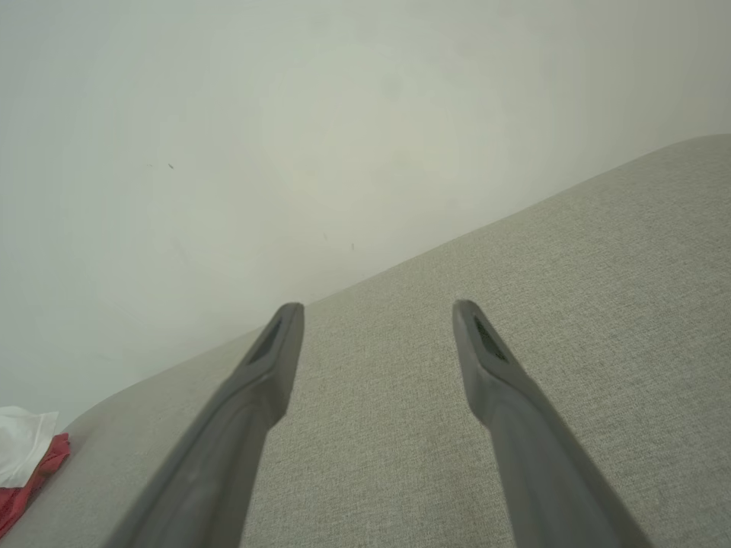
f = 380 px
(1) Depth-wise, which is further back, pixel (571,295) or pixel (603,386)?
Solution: pixel (571,295)
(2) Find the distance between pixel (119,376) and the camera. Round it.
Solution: 79 centimeters
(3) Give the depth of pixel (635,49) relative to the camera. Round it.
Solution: 47 centimeters
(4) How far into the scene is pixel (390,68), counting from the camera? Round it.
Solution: 52 centimeters
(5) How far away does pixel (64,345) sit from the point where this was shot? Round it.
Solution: 77 centimeters
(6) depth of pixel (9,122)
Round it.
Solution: 60 centimeters
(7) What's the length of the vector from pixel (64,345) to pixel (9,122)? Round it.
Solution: 42 centimeters
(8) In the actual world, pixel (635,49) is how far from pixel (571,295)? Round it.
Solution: 43 centimeters
